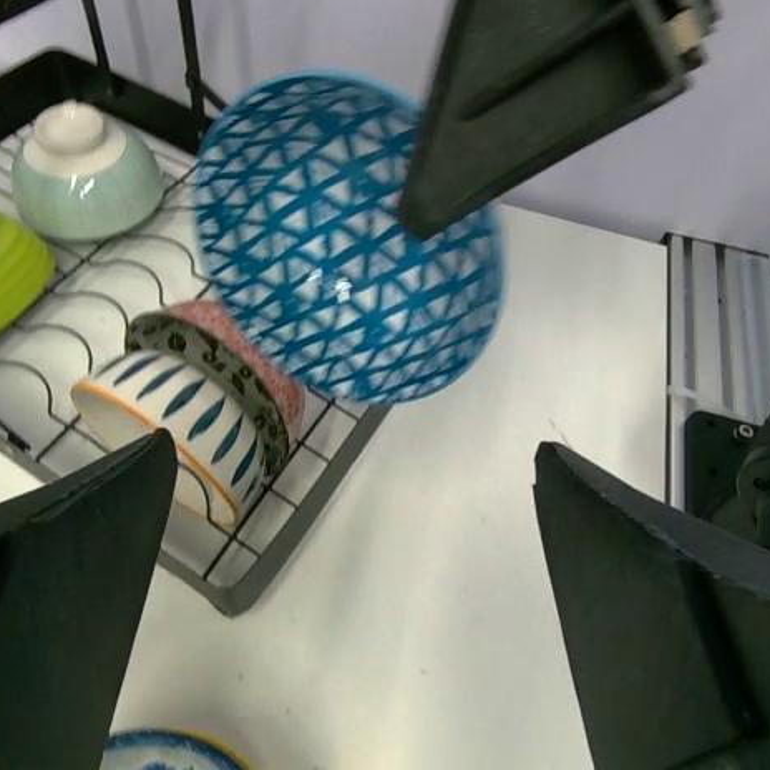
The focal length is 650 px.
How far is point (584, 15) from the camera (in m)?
0.157
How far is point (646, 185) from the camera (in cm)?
54.8
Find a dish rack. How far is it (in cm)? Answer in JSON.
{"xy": [4, 384], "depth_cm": 42.7}
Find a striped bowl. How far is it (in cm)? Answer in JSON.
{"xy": [143, 392], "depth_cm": 30.8}
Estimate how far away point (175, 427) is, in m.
0.304
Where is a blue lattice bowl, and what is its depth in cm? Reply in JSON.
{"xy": [372, 312], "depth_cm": 23.7}
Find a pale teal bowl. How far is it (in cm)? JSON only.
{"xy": [88, 181], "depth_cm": 46.1}
